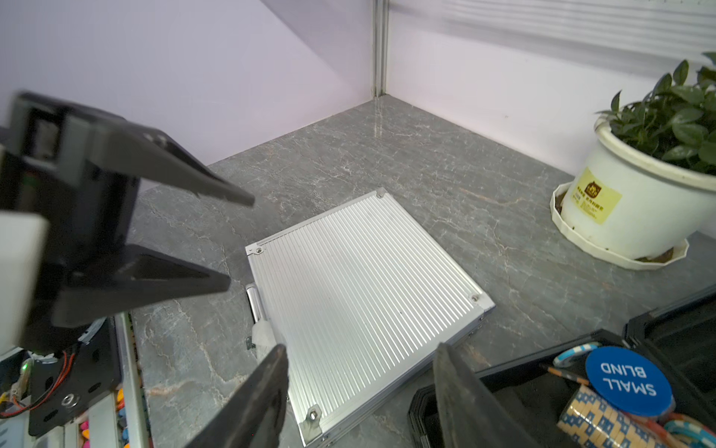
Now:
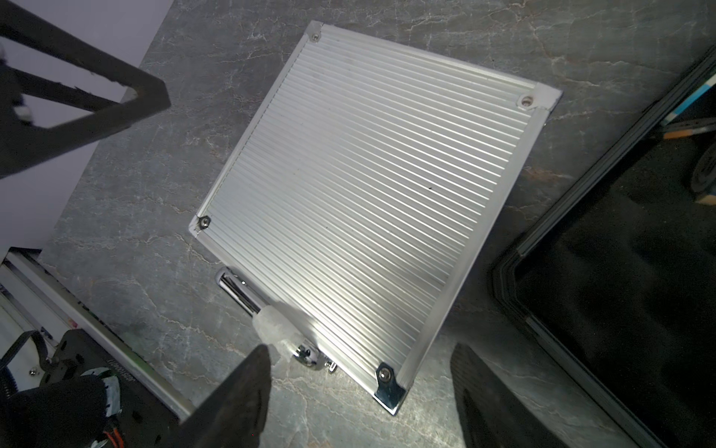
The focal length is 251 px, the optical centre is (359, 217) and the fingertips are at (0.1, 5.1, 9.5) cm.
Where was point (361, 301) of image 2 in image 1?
[325, 355]
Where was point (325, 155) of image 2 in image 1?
[351, 258]
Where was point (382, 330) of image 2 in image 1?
[328, 382]
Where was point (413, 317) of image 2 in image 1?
[351, 385]
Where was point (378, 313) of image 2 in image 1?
[331, 368]
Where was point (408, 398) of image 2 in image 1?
out of view
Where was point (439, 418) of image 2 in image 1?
out of view
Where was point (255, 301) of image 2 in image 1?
[261, 314]
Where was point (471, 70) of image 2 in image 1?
[453, 264]
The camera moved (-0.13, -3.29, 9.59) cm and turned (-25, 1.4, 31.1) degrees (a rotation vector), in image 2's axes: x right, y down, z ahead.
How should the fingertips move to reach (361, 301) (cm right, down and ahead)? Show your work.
Match in image 1: (325, 355)
Lens distortion: small
With the camera's turn undone = (325, 355) rotated by (25, -1.4, -31.1) degrees = (363, 238)
Parallax in y = 238 - 301 = -63 px
Pixels from centre = 238 - 217 = 21 px
Depth = (focal length * move down - pixels from centre * move ahead) / parallax = (251 * (-3.29) - 21 * 9.59) / (-63) = (-825.79 - 201.39) / (-63) = -1027.18 / (-63) = 16.3 cm
Right of the camera ~ 0.1 cm
Down from the camera ~ 5.0 cm
From the fingertips = (right, down, depth) - fingertips = (0.1, 5.0, 16.3) - (0.1, 5.1, 9.5) = (0.0, -0.1, 6.8) cm
Would the fingertips close on that exact spot? no
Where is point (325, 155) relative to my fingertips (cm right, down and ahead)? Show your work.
Match in image 1: (351, 258)
Lens distortion: small, but non-square pixels can throw off triangulation
Depth ~ 18.5 cm
Right of the camera ~ -2.5 cm
Down from the camera ~ -4.3 cm
From the fingertips = (right, down, depth) - fingertips = (-2.5, -4.3, 18.5) - (0.1, 5.1, 9.5) = (-2.6, -9.4, 9.0) cm
Would the fingertips close on that exact spot? no
